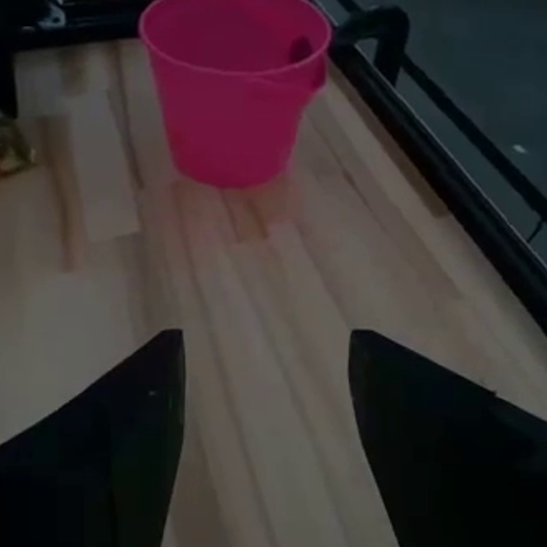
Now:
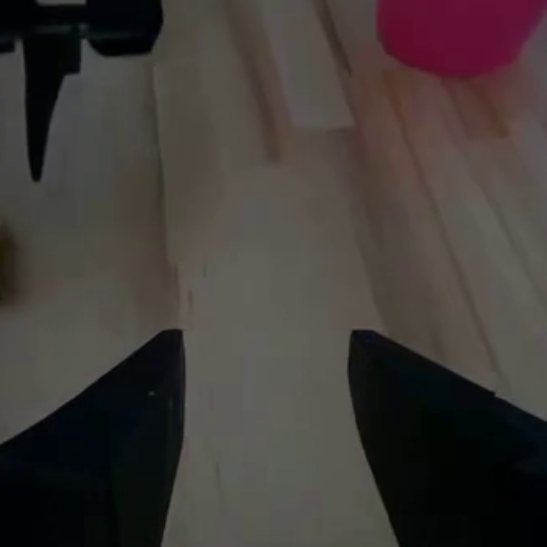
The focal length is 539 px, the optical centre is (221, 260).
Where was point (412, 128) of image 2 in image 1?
[190, 233]
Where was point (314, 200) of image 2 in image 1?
[98, 302]
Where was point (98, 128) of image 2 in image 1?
out of view
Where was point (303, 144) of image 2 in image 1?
[94, 251]
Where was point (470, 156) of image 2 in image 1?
[236, 256]
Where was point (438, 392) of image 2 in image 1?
on the gripper
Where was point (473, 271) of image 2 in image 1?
[229, 358]
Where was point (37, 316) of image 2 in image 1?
out of view
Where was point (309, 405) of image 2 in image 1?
hidden
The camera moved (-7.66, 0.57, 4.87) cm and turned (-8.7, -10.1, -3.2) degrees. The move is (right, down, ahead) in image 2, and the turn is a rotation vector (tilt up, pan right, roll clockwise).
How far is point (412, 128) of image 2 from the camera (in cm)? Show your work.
Match in image 1: (190, 233)
Lens distortion: small
Corrected for the turn = (190, 233) rotated by (8.7, 10.1, 3.2) degrees = (290, 150)
Shift in x = 290 - 412 = -122 px
Pixels from centre = 290 - 221 = 69 px
Depth = (focal length * move right - pixels from centre * move ahead) / shift = (539 * (-7.66) - 69 * 4.87) / (-122) = (-4128.74 - 336.03) / (-122) = -4464.77 / (-122) = 36.6 cm
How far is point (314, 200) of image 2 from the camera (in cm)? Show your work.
Match in image 1: (98, 302)
Lens distortion: small
Corrected for the turn = (98, 302) rotated by (8.7, 10.1, 3.2) degrees = (195, 216)
Shift in x = 195 - 314 = -119 px
Pixels from centre = 195 - 221 = -26 px
Depth = (focal length * move right - pixels from centre * move ahead) / shift = (539 * (-7.66) - (-26) * 4.87) / (-119) = (-4128.74 - (-126.62)) / (-119) = -4002.12 / (-119) = 33.6 cm
